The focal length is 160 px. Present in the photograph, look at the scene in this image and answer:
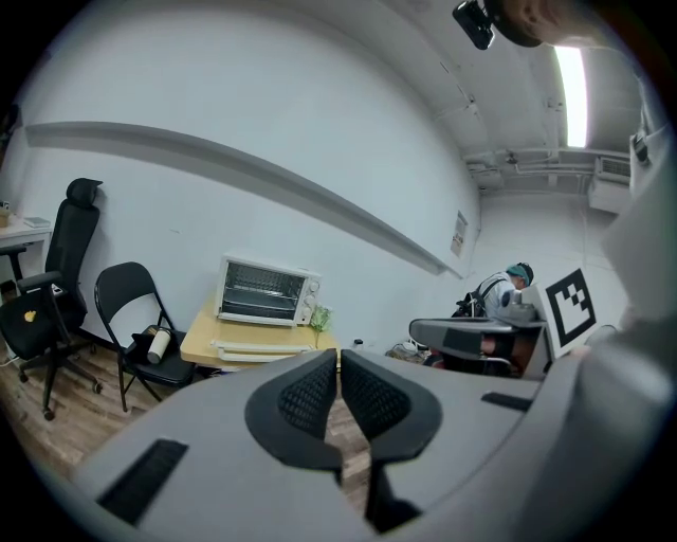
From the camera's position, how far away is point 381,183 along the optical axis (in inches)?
42.50

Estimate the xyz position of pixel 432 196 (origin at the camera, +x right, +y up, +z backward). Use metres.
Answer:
(0.951, 0.766, -1.425)

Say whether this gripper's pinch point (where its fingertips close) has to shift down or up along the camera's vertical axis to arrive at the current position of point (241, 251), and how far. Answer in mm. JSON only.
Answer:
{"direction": "up", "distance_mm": 148}

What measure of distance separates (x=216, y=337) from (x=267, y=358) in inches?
7.79

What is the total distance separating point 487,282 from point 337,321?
1.279 m

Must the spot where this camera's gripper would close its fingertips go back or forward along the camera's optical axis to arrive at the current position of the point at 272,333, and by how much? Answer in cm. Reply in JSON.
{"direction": "forward", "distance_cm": 50.4}

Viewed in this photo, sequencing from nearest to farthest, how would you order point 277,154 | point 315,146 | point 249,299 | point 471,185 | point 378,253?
point 249,299, point 277,154, point 315,146, point 378,253, point 471,185

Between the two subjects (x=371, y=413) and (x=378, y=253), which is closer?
(x=371, y=413)

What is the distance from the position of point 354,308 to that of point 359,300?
0.282ft

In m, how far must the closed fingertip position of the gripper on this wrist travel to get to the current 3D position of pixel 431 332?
0.090

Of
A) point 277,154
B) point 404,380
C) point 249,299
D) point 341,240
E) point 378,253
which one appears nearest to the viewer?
point 404,380

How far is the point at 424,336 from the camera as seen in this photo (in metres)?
0.148

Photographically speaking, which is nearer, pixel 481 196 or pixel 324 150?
pixel 324 150

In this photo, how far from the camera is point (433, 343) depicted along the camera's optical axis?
139 millimetres

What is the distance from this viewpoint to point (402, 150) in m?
1.125

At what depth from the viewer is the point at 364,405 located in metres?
0.077

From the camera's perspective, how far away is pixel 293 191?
0.952 metres

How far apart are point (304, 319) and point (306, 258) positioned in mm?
480

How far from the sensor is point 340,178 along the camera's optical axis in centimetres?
91.6

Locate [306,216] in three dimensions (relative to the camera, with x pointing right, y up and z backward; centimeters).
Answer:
(-22.6, 36.5, -103.1)

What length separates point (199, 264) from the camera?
76.6cm

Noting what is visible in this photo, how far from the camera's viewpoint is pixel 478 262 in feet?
7.455

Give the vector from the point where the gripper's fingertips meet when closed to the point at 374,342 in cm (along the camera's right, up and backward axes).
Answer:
(38.7, -75.5, -156.8)

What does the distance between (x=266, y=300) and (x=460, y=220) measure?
2.533 metres

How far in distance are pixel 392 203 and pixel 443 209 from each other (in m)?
0.893

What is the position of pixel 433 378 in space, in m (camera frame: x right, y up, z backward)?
(0.045, -0.053, -0.062)
